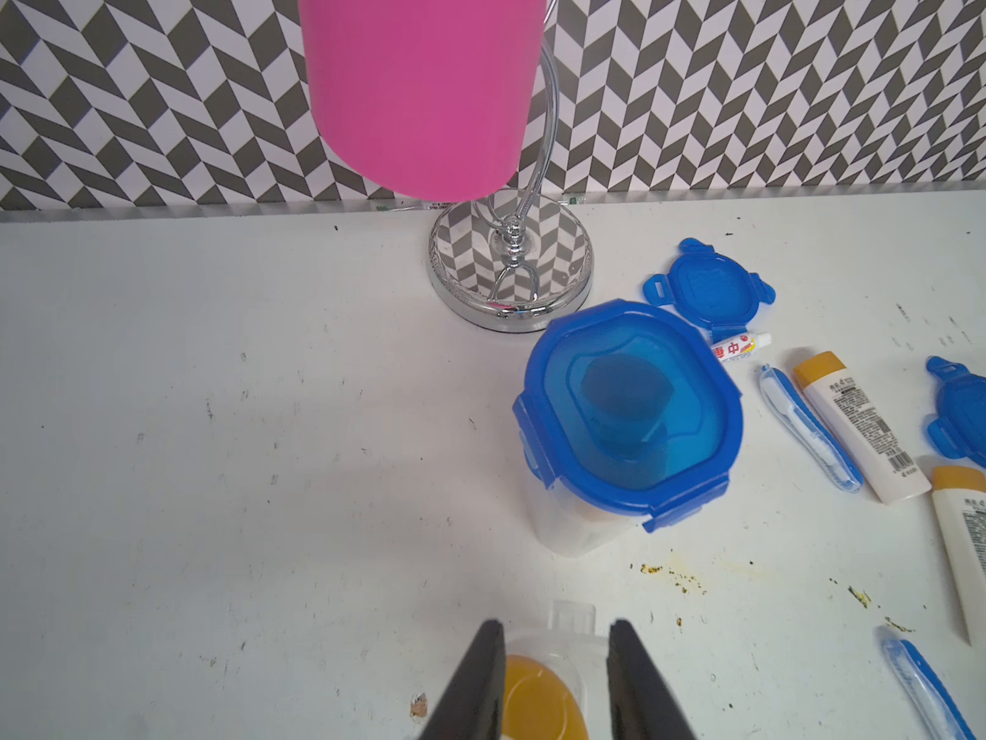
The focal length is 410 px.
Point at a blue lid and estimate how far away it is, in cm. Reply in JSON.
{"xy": [626, 407], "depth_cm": 16.4}
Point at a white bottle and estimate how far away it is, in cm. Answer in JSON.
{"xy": [840, 402], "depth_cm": 32.6}
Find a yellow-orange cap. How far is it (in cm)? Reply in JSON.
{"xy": [823, 363], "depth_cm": 34.1}
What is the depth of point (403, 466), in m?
0.29
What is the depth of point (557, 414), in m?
0.16
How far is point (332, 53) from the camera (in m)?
0.14
